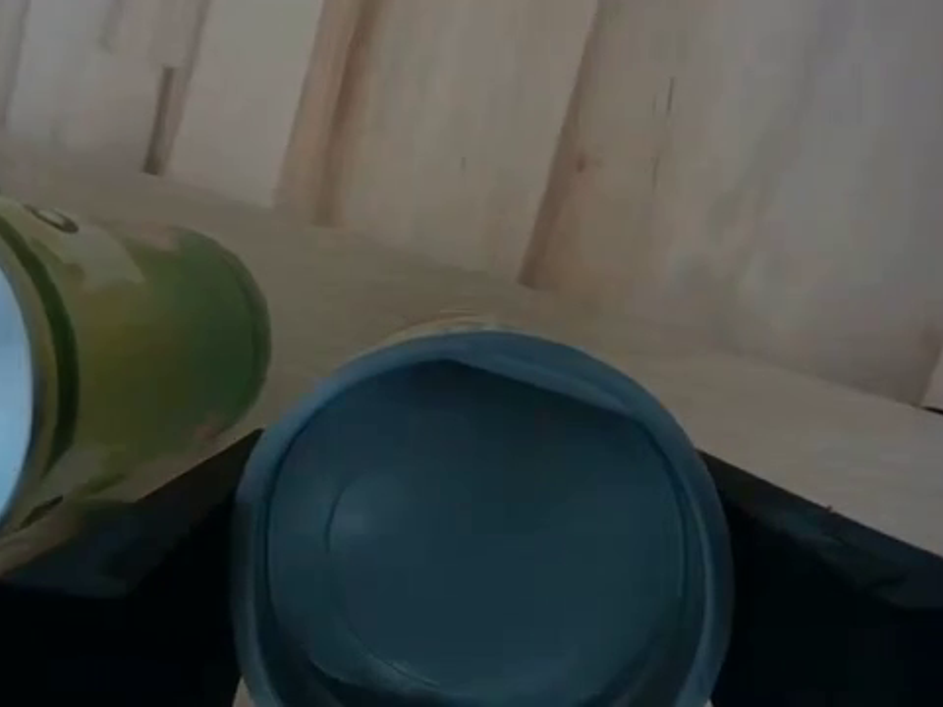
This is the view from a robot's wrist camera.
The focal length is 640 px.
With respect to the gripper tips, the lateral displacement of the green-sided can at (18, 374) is 0.07 m to the left.
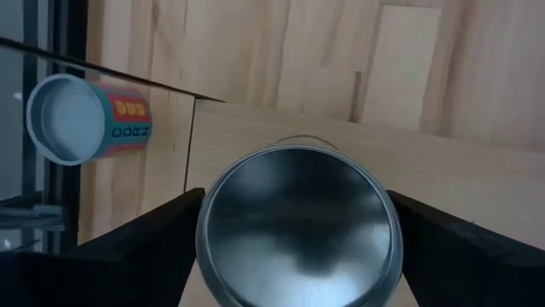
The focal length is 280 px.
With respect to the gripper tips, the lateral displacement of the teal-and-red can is 0.15 m to the left.
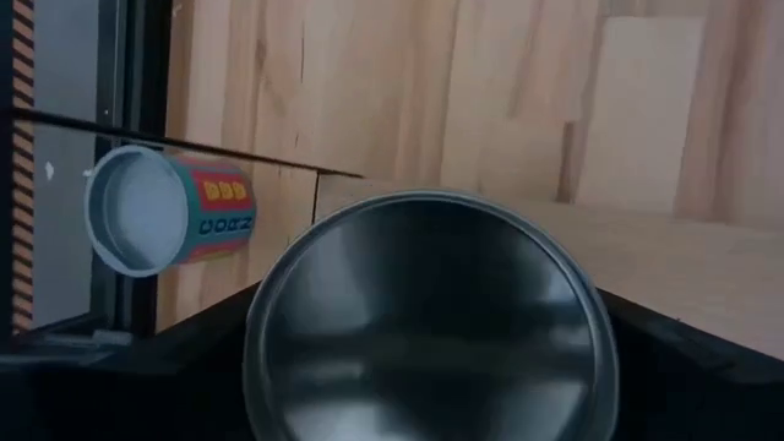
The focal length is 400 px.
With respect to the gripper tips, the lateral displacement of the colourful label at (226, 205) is 0.10 m to the left.
